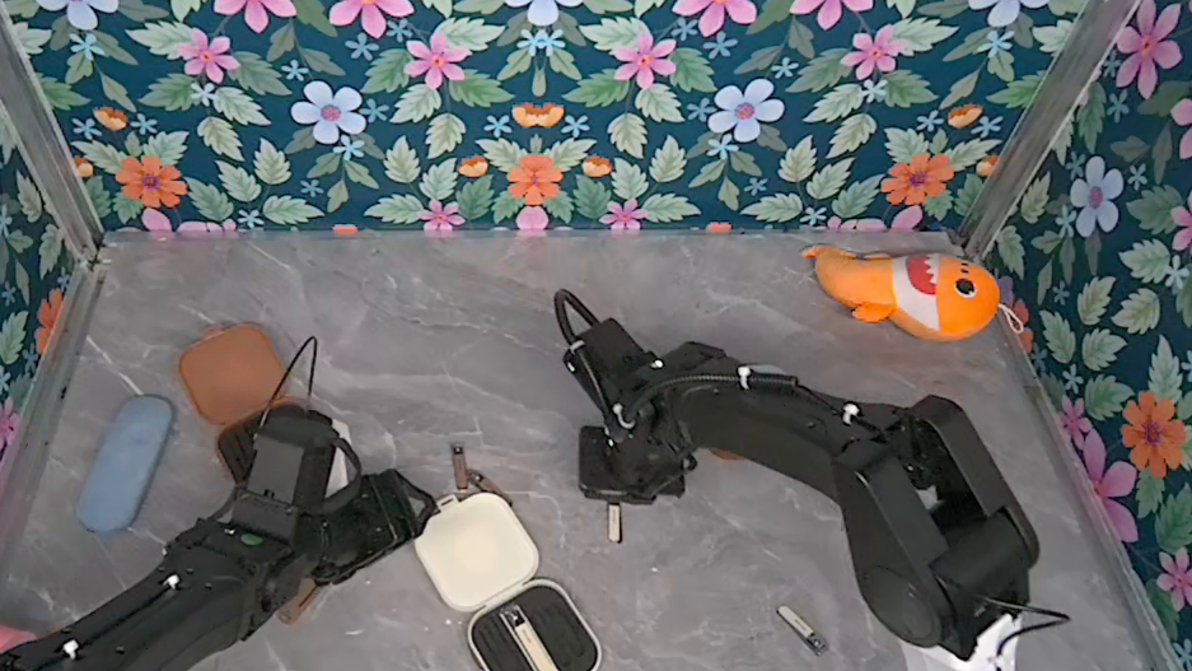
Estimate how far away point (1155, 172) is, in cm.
94.9
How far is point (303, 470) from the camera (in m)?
0.716
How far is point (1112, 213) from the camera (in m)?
1.012
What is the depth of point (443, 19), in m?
1.026
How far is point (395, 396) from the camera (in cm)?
107.8
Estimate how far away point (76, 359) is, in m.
1.120
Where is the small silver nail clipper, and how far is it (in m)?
(808, 635), 0.887 m
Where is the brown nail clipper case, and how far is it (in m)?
(228, 373), 1.072 m
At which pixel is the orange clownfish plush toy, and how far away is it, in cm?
(928, 293), 106.1 cm
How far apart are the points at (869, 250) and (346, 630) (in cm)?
80.8
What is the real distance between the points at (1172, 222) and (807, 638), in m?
0.552
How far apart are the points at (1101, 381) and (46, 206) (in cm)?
126.8
